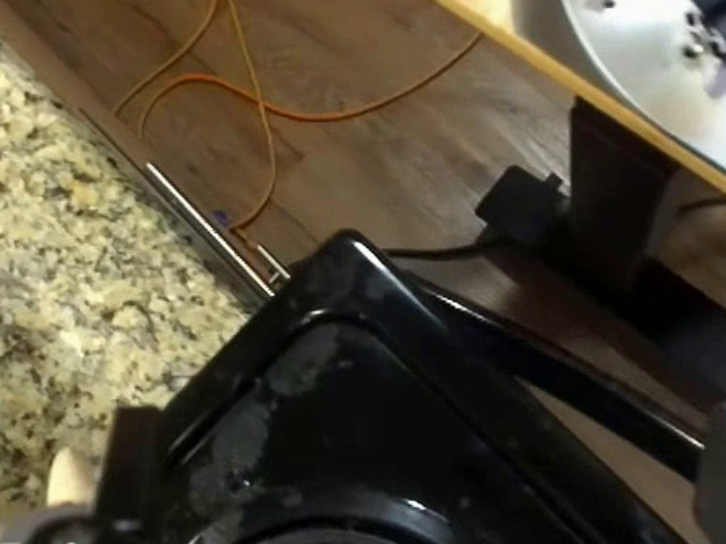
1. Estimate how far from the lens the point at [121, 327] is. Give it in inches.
It's about 20.0 in away.
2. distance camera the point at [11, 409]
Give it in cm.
Approximately 51.1 cm.
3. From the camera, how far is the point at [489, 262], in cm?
Close to 134.1 cm.
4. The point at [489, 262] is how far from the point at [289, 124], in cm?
The distance is about 35.0 cm.
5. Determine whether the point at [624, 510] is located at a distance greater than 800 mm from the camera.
no
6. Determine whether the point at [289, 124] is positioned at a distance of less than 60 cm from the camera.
no
